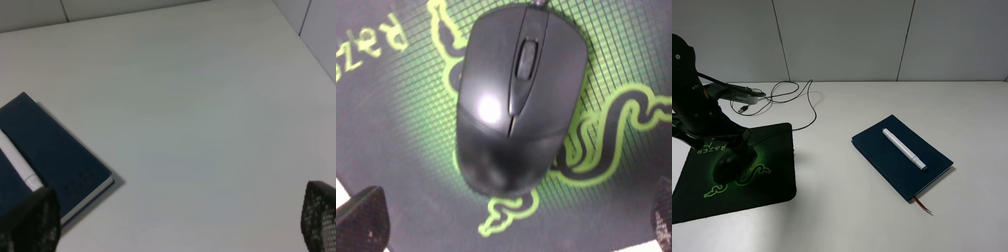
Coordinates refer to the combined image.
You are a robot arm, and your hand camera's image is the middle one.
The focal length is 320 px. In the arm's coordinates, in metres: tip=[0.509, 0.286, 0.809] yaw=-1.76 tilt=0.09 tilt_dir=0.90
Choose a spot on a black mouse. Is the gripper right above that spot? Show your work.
Black mouse: at (517, 94)
Where the gripper would land: (518, 163)
Gap right in the image ≈ -0.001 m
Gap up in the image ≈ 0.035 m
Image right, in the arm's axes = (cos(yaw), sin(yaw)) = (cos(-1.76), sin(-1.76)) = (-0.188, -0.982)
Image up, in the arm's axes = (-sin(yaw), cos(yaw)) = (0.982, -0.188)
Move = gap right * image right + gap up * image up = -0.001 * (-0.188, -0.982) + 0.035 * (0.982, -0.188) = (0.035, -0.006) m
Target = tip + move = (0.509, 0.286) + (0.035, -0.006) = (0.544, 0.280) m
Distance to move = sqrt(0.035^2 + (-0.006)^2) = 0.036 m
Lined up (within 0.02 m)? 0.036 >= 0.02, so no
